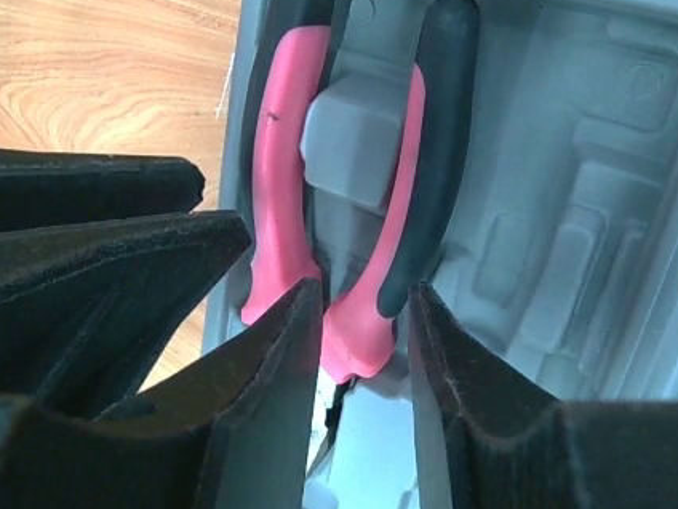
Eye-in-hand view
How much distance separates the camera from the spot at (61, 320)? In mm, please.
123
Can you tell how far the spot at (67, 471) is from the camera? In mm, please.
41
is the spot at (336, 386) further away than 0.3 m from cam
no
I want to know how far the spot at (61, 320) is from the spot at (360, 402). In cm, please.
8.6
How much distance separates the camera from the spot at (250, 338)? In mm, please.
107
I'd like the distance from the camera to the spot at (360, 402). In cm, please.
17.9
